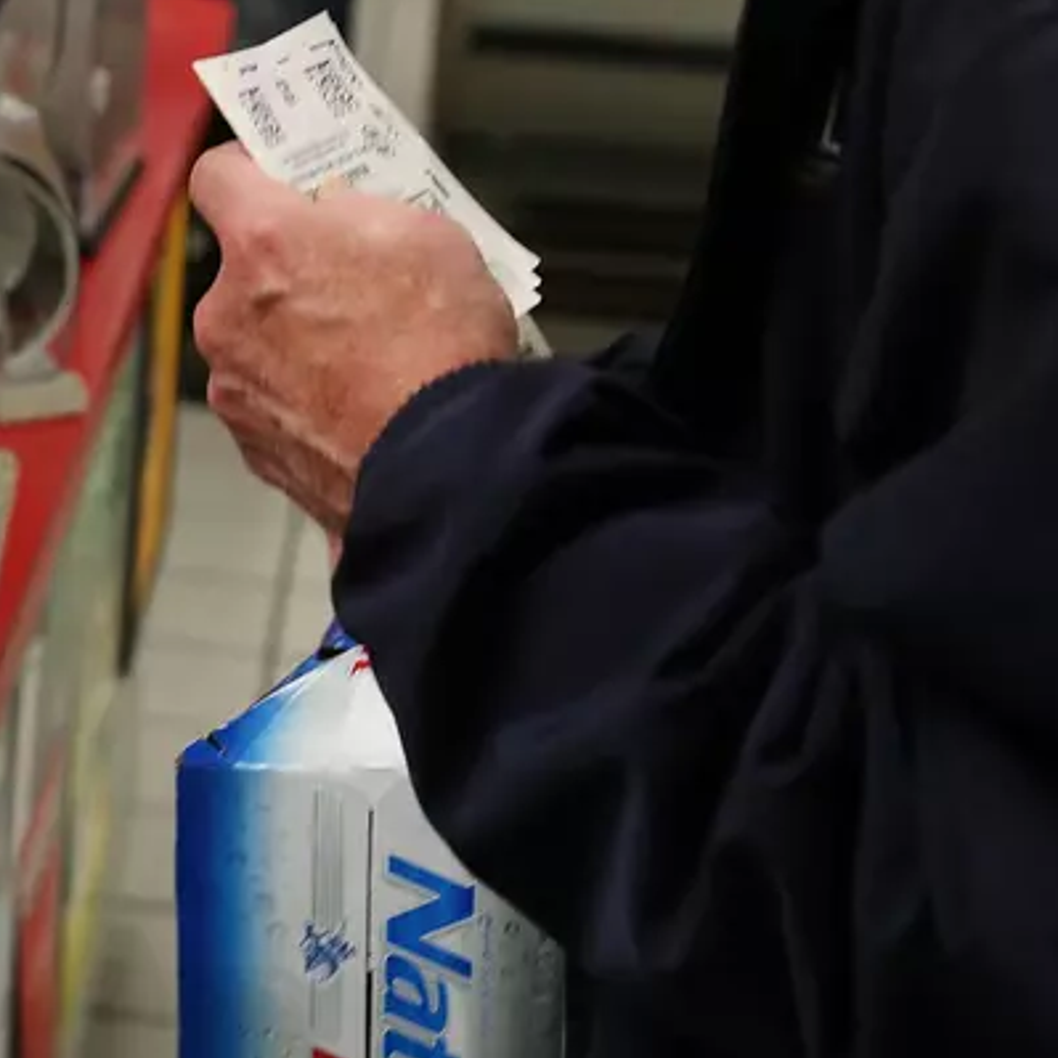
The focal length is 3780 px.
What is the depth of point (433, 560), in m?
0.98
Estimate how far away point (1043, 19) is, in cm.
87.3
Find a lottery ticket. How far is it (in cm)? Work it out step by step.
Pixel: (351, 139)
Edges: (213, 57), (539, 277)
Apparent span = √((539 - 213)² + (277 - 57)²) = 393 px
Real span ≈ 12.4 cm
Distance = focal length · real span / apparent span = 3780 · 12.4 / 393 = 119.3 cm
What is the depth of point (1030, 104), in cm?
86.7
